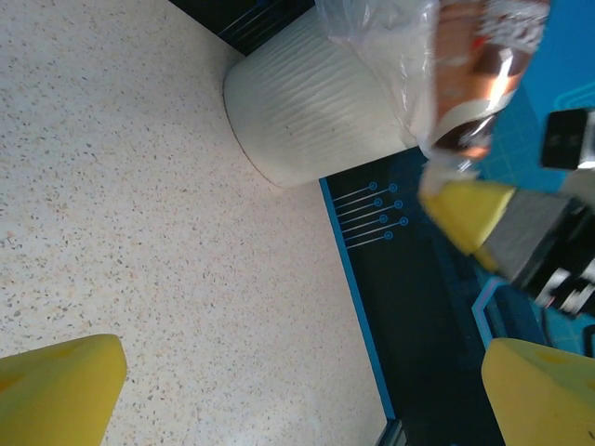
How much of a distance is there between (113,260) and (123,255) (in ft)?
0.03

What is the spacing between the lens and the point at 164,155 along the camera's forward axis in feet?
1.27

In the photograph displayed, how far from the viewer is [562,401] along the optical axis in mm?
66

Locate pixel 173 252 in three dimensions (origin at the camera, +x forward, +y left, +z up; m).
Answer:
(0.357, 0.123, -0.029)

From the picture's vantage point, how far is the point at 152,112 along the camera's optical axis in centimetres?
39.3

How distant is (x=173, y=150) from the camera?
403 millimetres

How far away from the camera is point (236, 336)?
39.6 cm

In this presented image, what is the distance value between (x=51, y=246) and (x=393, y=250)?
0.62 meters

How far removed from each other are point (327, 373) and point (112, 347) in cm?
49.7

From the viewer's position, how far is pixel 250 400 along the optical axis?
0.38 m

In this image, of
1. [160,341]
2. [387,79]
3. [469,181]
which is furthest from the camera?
[387,79]

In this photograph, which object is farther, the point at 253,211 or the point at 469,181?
the point at 253,211

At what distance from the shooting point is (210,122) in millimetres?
482

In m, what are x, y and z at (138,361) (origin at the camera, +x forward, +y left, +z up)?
(0.289, 0.128, -0.112)

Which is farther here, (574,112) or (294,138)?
(294,138)

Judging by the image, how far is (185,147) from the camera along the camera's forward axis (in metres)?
0.42

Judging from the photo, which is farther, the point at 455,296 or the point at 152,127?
the point at 455,296

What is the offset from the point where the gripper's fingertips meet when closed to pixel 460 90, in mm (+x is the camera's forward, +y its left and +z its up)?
(115, -93, 111)

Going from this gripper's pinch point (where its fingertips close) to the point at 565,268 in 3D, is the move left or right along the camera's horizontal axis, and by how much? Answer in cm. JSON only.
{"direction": "right", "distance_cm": 15.8}

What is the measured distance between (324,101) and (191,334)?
31.2cm

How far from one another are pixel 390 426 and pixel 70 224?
662 mm

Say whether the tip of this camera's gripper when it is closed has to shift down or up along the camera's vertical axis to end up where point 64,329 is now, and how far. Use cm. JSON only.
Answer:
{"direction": "down", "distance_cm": 4.0}

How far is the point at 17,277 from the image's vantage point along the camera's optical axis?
0.23 metres

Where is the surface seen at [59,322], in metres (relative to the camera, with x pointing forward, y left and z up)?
(0.248, 0.165, -0.070)

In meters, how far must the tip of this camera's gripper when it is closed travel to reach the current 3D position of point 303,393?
0.42

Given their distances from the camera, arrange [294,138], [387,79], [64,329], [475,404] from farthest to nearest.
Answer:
[475,404], [294,138], [387,79], [64,329]

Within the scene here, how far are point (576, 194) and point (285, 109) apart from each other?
1.124 ft
